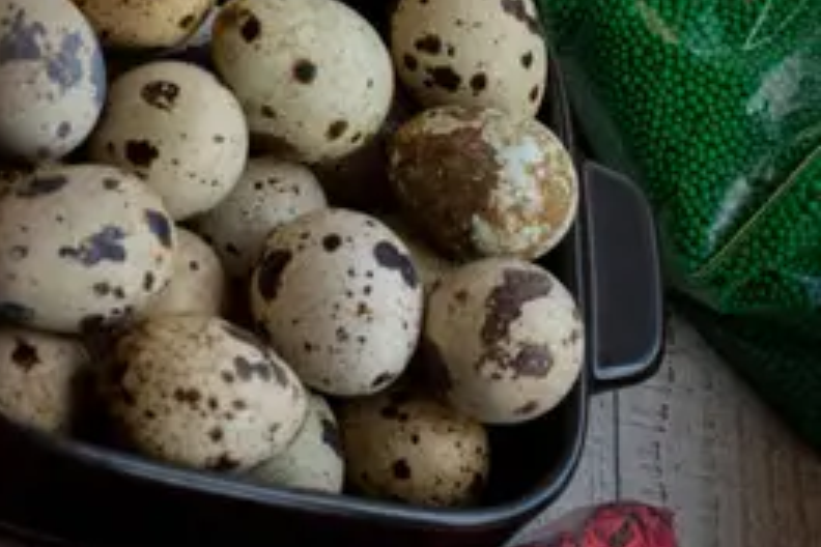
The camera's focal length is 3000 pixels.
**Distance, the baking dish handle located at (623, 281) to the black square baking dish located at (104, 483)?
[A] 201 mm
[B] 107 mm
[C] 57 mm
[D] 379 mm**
[B]

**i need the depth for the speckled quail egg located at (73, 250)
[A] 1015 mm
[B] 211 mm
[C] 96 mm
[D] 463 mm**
[D]

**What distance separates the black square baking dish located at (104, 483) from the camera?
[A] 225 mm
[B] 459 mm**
[B]

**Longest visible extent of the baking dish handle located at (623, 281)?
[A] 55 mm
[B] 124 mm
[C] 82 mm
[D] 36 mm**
[D]

